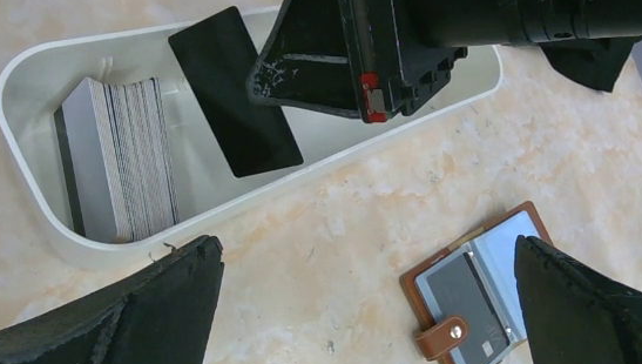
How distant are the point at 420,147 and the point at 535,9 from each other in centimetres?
28.6

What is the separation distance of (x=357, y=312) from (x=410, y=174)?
12.7cm

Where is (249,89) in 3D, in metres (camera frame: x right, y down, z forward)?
(-0.035, -0.046, 0.257)

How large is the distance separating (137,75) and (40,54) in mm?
71

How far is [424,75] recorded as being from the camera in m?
0.199

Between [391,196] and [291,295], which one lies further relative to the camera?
[391,196]

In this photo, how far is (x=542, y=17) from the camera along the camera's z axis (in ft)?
0.507

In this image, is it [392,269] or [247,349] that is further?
[392,269]

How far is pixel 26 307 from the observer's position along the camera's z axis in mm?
275

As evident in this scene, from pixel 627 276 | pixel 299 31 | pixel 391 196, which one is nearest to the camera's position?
pixel 299 31

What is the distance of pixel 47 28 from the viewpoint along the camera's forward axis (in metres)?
0.322

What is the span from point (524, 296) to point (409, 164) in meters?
0.294

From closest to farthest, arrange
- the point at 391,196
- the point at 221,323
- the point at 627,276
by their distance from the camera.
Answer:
the point at 221,323, the point at 391,196, the point at 627,276

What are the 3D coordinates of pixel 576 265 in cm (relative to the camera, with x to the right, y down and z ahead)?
(5.9, 1.9, 11.1)

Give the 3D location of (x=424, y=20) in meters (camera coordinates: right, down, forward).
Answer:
(0.037, -0.057, 0.176)

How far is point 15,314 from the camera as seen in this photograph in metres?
0.272

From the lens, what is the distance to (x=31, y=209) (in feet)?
0.950

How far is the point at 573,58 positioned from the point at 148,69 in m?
0.479

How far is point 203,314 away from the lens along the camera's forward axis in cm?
13.6

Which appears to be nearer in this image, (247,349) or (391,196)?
(247,349)

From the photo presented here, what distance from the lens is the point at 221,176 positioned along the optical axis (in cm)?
34.3

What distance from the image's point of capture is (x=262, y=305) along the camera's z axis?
332 millimetres

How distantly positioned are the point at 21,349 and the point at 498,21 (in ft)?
0.508
